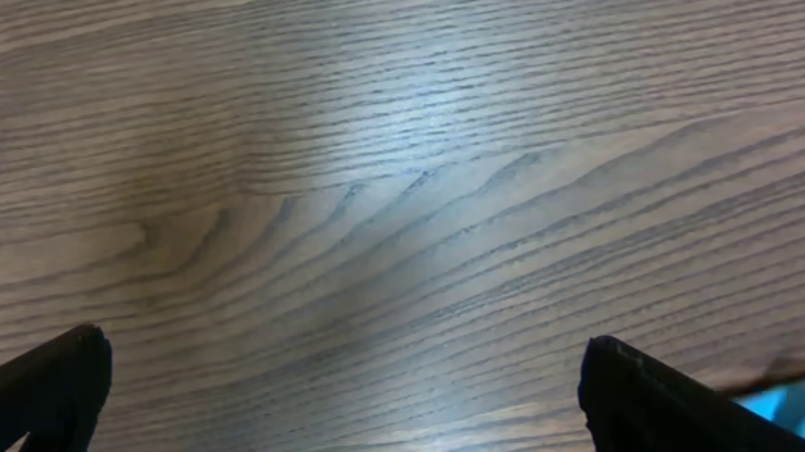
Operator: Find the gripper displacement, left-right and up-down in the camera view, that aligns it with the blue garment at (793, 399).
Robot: Right 21.7 centimetres, down 13.0 centimetres.
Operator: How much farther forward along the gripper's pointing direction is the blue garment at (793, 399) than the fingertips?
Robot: 9.8 centimetres.
